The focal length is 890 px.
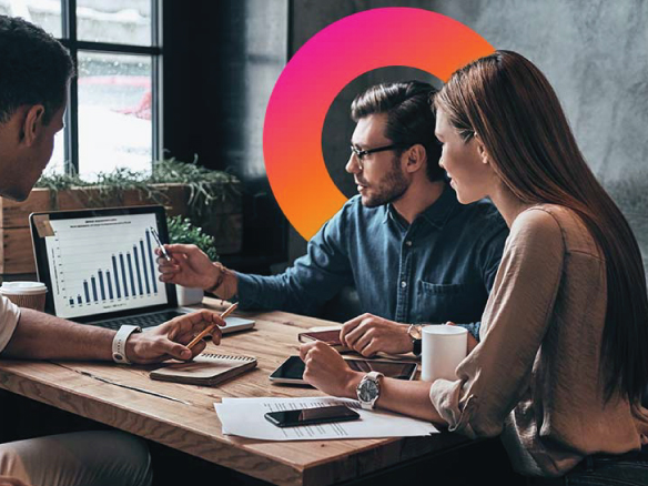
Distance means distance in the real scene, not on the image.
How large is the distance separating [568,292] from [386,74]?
250cm

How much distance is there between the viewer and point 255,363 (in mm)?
2105

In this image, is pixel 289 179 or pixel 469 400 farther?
pixel 289 179

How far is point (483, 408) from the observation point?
166 centimetres

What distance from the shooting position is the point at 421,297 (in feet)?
8.72

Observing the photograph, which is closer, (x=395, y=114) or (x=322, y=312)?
(x=395, y=114)

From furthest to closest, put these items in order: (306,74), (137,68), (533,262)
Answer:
(137,68) → (306,74) → (533,262)

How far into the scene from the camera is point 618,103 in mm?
3184

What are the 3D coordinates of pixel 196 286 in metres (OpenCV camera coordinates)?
(-0.39, 0.13, 2.72)

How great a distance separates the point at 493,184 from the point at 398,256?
893 mm

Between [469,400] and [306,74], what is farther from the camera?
[306,74]

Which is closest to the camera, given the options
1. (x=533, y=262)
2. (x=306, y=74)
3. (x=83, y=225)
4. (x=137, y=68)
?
(x=533, y=262)

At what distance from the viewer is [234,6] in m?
3.88

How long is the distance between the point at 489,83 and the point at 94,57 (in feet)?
7.45

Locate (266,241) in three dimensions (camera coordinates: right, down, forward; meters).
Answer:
(-0.25, -0.01, 3.90)

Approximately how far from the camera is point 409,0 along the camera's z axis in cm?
389

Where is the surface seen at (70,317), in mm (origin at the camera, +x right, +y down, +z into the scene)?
(-715, 211, 2520)

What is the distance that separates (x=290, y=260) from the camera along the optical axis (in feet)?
12.9

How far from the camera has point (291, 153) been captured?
10.5ft

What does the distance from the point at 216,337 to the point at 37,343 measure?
16.9 inches

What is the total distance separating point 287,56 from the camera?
373cm

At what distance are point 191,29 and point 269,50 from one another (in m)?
0.40

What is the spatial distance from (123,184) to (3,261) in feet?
1.97
